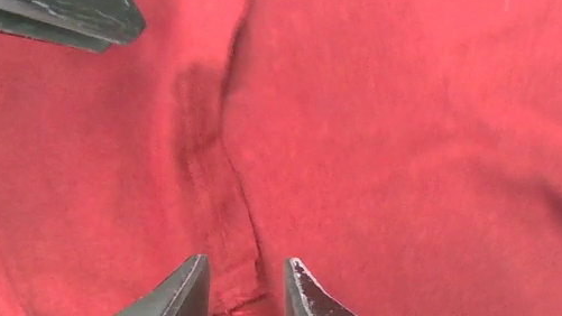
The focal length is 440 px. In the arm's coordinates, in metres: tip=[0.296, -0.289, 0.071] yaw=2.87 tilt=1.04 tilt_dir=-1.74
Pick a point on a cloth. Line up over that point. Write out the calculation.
Cloth: at (403, 122)
Going straight down, the gripper lands at: (271, 269)
Gap right in the picture ≈ 0.062 m
Gap up in the picture ≈ 0.067 m
Picture right, in the arm's axes = (cos(yaw), sin(yaw)) = (cos(2.87), sin(2.87)) = (-0.963, 0.268)
Picture up, in the arm's axes = (-sin(yaw), cos(yaw)) = (-0.268, -0.963)
Move = gap right × picture right + gap up × picture up = 0.062 × (-0.963, 0.268) + 0.067 × (-0.268, -0.963) = (-0.078, -0.048) m
Target = tip + move = (0.296, -0.289) + (-0.078, -0.048) = (0.218, -0.337) m
Length of the move = √((-0.078)² + (-0.048)²) = 0.092 m
Lined up to begin with (within 0.02 m)? 0.092 ≥ 0.02, so no
